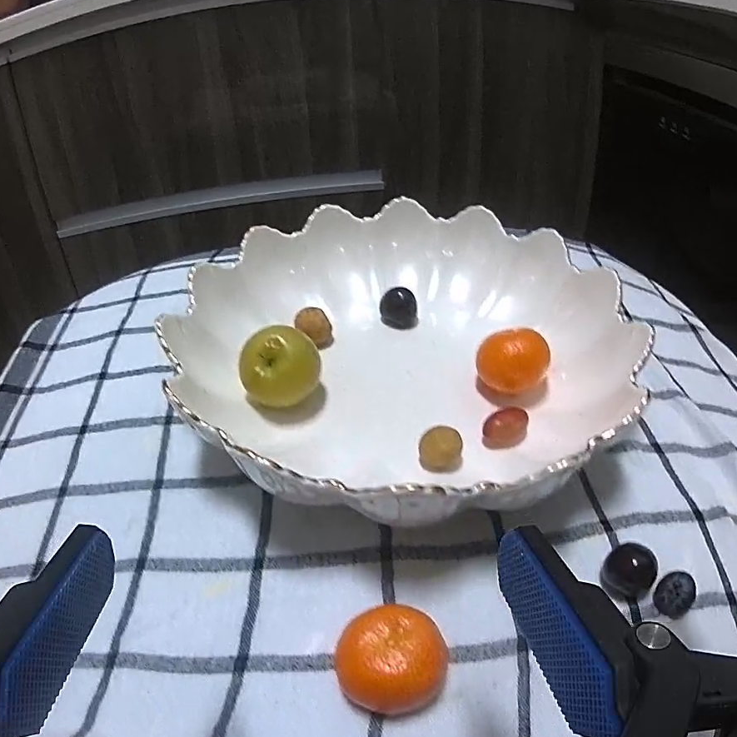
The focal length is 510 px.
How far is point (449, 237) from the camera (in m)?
0.38
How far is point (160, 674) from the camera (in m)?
0.20
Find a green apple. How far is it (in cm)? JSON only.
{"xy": [276, 361], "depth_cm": 28.5}
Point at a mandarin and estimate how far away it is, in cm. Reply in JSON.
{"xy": [392, 654], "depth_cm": 16.7}
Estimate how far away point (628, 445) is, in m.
0.26
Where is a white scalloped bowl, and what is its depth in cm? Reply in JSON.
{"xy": [346, 445], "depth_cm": 28.6}
